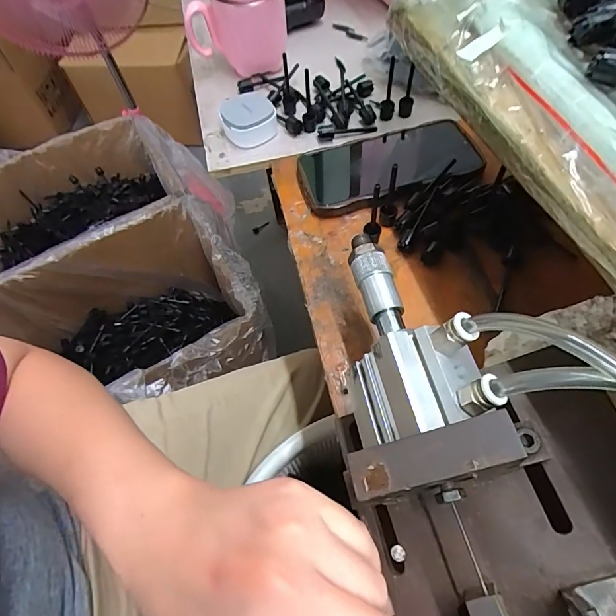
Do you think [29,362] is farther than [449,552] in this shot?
Yes

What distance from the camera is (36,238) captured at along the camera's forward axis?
0.912 meters

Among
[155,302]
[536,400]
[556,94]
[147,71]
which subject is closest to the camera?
[556,94]

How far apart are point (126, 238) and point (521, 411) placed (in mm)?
727

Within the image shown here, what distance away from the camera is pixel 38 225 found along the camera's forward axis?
937 millimetres

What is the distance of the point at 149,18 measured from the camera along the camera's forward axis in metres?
1.266

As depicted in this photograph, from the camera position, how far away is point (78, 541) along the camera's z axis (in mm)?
335

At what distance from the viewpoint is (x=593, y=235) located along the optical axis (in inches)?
6.74

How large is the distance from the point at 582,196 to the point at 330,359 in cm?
18.3

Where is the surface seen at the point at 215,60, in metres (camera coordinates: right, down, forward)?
(-0.109, -0.292, 0.474)

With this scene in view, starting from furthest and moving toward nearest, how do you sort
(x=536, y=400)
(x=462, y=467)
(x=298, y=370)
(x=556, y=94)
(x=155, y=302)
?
(x=155, y=302), (x=298, y=370), (x=536, y=400), (x=556, y=94), (x=462, y=467)

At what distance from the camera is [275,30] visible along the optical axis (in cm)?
46.2

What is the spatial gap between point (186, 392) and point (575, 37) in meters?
0.459

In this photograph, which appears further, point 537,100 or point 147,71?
point 147,71

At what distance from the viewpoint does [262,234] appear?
1297 mm

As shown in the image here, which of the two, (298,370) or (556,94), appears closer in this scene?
(556,94)

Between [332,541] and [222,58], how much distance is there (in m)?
0.505

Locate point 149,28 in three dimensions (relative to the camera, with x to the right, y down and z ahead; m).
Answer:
(-0.524, -0.924, 1.332)

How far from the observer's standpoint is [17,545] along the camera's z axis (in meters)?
0.276

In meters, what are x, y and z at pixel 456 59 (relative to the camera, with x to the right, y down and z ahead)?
(0.088, -0.148, 0.240)

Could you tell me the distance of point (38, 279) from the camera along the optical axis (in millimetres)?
708

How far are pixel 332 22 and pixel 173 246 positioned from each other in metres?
0.488

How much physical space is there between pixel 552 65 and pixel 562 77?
0.010m
